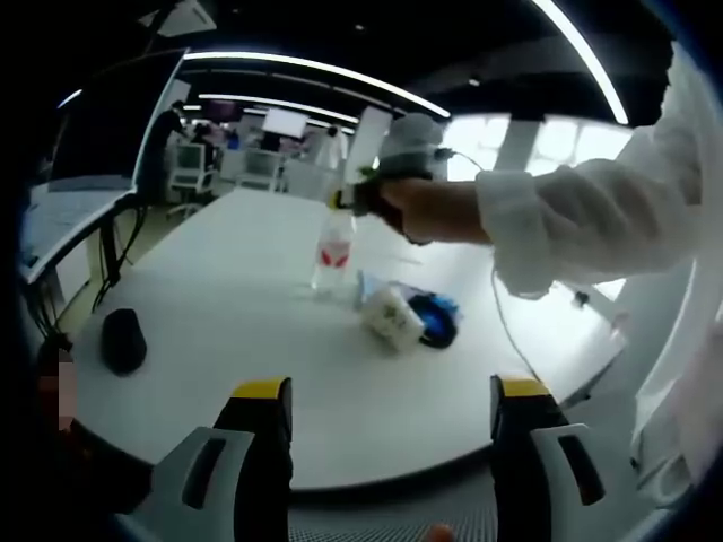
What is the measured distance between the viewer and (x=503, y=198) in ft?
0.533

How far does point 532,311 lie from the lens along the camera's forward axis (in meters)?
0.736

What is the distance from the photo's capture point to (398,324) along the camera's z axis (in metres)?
0.333

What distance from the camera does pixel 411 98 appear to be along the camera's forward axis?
3.567 m

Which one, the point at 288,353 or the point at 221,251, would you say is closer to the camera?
the point at 288,353

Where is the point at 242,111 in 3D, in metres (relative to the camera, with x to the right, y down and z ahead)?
(-2.040, -2.386, 2.359)

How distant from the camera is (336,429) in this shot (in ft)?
0.667

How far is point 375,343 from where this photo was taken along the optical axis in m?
0.348

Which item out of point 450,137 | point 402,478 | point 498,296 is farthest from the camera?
point 450,137

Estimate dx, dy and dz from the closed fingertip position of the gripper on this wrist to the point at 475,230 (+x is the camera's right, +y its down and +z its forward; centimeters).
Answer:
(7.8, -8.9, 6.3)

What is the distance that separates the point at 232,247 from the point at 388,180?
15.48 inches

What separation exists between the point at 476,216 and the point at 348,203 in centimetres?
16.2

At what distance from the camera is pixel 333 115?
4.722 meters

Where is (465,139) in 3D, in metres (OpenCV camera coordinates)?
(1.454, -2.471, 3.605)

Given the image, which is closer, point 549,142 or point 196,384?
point 196,384

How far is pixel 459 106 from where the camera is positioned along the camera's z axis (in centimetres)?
362.7

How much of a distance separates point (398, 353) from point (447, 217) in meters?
0.224

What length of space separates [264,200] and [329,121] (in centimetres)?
528.7

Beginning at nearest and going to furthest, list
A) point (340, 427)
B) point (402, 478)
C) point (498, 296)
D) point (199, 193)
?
point (402, 478)
point (340, 427)
point (498, 296)
point (199, 193)

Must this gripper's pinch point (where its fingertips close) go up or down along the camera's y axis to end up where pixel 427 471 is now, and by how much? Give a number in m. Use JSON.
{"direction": "down", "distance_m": 0.147}

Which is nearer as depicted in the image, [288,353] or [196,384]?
[196,384]

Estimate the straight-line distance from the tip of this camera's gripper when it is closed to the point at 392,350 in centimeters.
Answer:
23.1

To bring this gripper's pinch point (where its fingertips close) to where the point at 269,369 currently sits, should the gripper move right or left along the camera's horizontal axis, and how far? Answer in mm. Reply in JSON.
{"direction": "left", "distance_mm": 129}

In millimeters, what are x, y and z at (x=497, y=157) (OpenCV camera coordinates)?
(1651, -1757, 2914)

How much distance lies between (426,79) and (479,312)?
4.198 metres

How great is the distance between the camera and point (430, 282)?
642mm

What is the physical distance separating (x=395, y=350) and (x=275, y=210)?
0.695 metres
